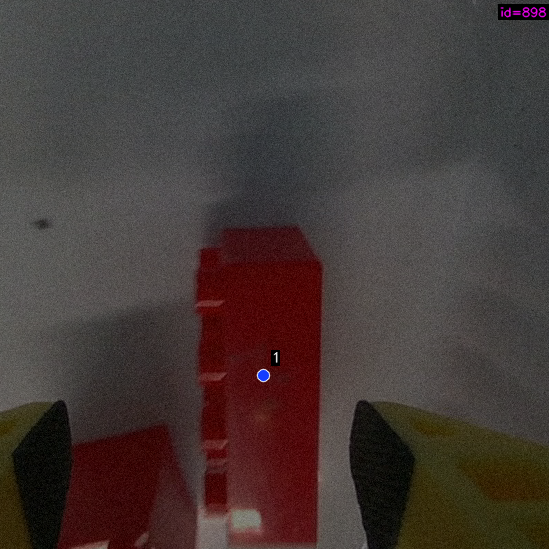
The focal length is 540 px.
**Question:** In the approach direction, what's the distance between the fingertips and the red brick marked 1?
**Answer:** Roughly 14 millimeters

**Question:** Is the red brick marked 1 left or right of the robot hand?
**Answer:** Right

